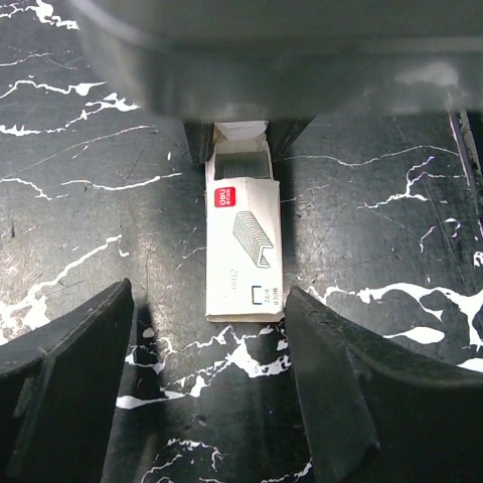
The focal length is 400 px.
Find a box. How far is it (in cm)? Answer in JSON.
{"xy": [243, 191], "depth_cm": 15.2}
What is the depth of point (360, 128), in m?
0.18
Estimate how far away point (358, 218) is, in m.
0.17
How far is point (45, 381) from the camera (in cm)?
7.7
